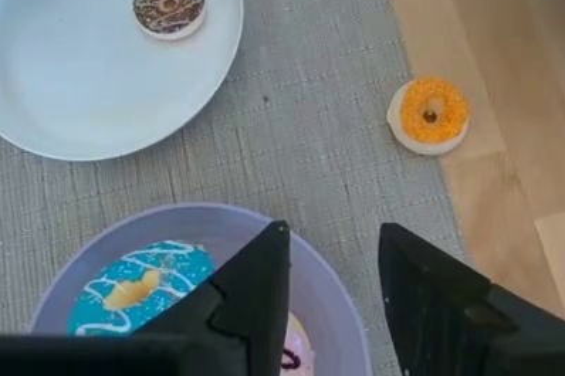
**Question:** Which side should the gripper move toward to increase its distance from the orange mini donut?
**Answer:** left

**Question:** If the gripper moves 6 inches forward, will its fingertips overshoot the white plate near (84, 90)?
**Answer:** no

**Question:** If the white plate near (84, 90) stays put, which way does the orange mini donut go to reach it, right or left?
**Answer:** left

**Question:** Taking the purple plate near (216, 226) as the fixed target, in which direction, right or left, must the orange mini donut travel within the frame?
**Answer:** left

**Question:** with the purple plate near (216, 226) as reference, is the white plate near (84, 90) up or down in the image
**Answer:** up

